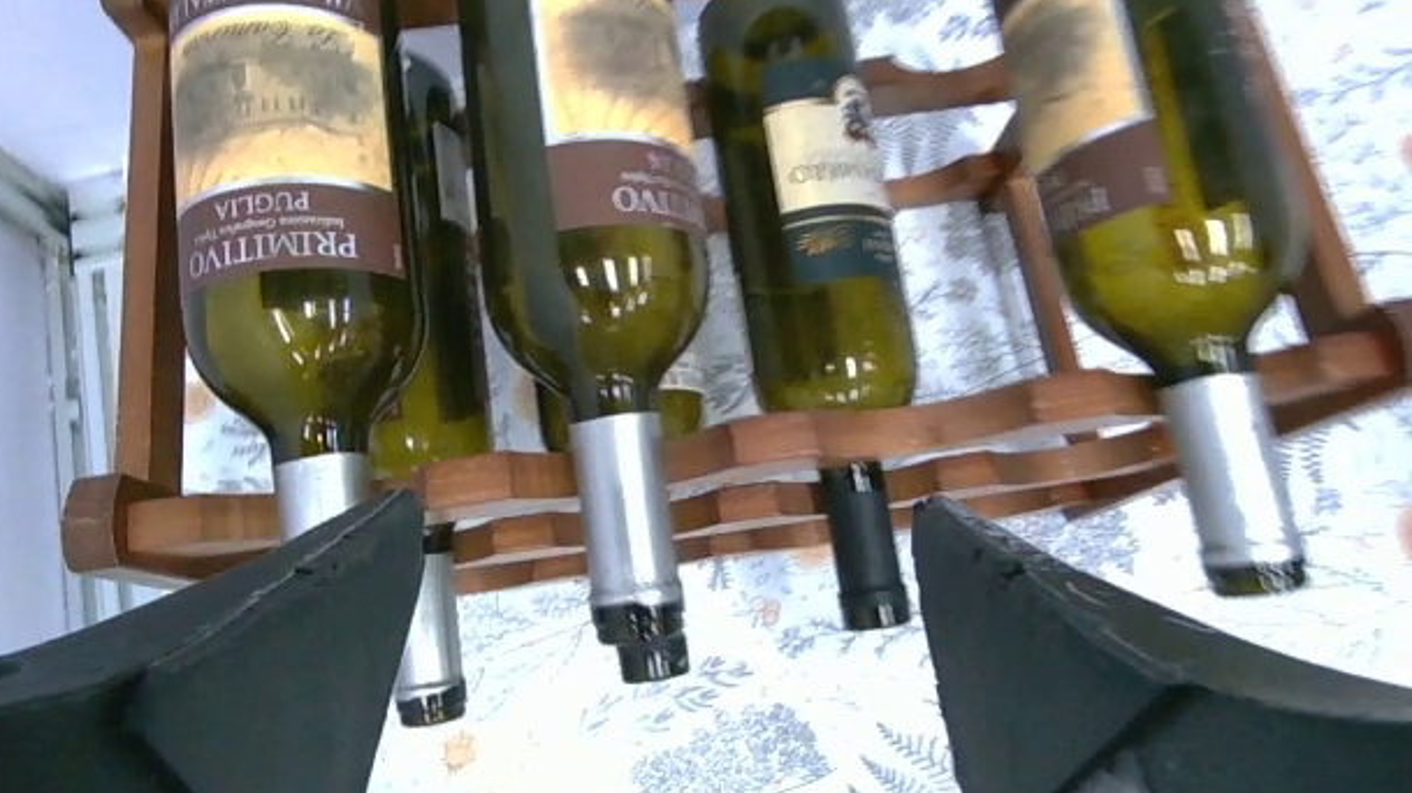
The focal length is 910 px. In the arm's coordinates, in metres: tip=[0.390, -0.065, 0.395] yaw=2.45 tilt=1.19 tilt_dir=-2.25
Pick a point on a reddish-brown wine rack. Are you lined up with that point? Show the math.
Reddish-brown wine rack: at (130, 525)
Where the gripper would land, going straight down: (668, 596)
Error right in the picture ≈ -0.164 m
Error up in the picture ≈ 0.018 m
Picture right, in the arm's axes = (cos(yaw), sin(yaw)) = (cos(2.45), sin(2.45)) = (-0.770, 0.638)
Picture up, in the arm's axes = (-sin(yaw), cos(yaw)) = (-0.638, -0.770)
Move = error right · picture right + error up · picture up = -0.164 · (-0.770, 0.638) + 0.018 · (-0.638, -0.770) = (0.115, -0.118) m
Target = tip + move = (0.390, -0.065) + (0.115, -0.118) = (0.505, -0.183) m
Distance to move = √(0.115² + (-0.118)²) = 0.165 m
Lined up (within 0.02 m)? 0.165 ≥ 0.02, so no
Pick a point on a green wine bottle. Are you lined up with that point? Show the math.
Green wine bottle: at (434, 420)
Where the gripper would land, going straight down: (668, 596)
Error right in the picture ≈ -0.102 m
Error up in the picture ≈ 0.081 m
Picture right, in the arm's axes = (cos(yaw), sin(yaw)) = (cos(2.45), sin(2.45)) = (-0.770, 0.638)
Picture up, in the arm's axes = (-sin(yaw), cos(yaw)) = (-0.638, -0.770)
Move = error right · picture right + error up · picture up = -0.102 · (-0.770, 0.638) + 0.081 · (-0.638, -0.770) = (0.027, -0.127) m
Target = tip + move = (0.390, -0.065) + (0.027, -0.127) = (0.417, -0.192) m
Distance to move = √(0.027² + (-0.127)²) = 0.130 m
Lined up (within 0.02 m)? 0.130 ≥ 0.02, so no
